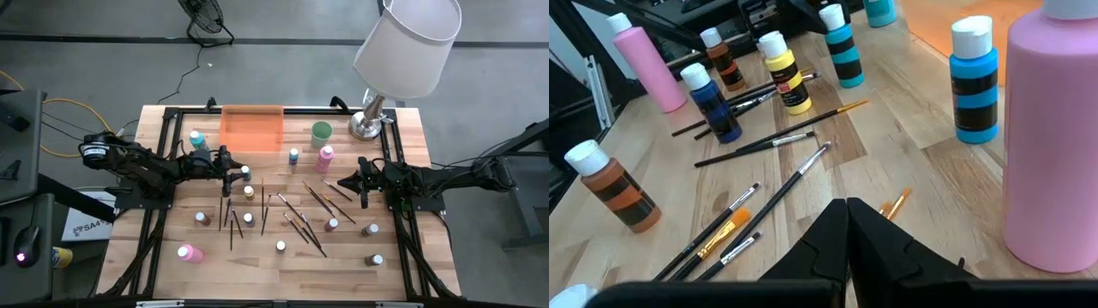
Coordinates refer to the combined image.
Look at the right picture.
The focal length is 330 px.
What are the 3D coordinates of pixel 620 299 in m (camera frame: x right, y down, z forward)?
(-0.021, 0.015, 0.034)

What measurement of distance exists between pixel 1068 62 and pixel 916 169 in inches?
6.79

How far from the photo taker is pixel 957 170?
0.27 metres

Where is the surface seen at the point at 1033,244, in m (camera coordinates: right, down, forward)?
(0.117, 0.051, 0.182)

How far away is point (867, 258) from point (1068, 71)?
0.10m

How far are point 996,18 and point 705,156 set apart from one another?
1.422ft

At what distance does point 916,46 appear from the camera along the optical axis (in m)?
0.46

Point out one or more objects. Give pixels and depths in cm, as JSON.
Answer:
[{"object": "tall pink bottle", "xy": [1066, 124], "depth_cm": 13.0}]

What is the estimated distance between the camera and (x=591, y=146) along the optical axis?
0.29m

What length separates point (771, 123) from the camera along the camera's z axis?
424 mm

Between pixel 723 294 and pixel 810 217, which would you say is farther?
pixel 810 217

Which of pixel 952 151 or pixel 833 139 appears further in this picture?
pixel 833 139

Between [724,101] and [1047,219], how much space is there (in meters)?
0.34

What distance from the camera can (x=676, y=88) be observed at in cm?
56.3

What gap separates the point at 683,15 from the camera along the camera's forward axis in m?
0.96

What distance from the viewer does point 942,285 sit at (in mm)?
42

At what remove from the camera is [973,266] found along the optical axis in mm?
204

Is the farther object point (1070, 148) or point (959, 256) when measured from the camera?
point (959, 256)
